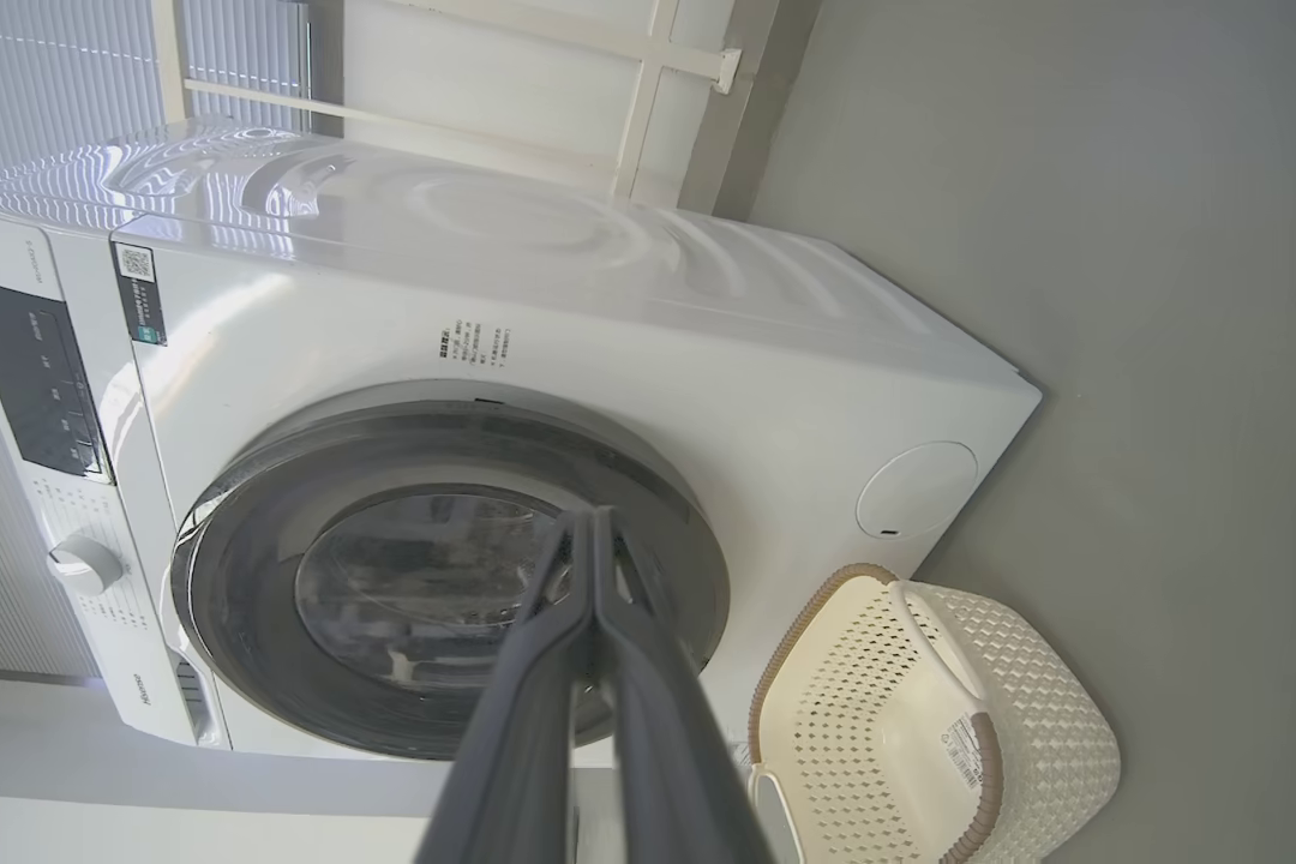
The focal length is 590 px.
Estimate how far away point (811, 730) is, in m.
0.574
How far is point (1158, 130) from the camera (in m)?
0.387
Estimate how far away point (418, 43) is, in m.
0.929
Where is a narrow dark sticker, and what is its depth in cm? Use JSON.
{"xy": [139, 294], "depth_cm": 34.8}
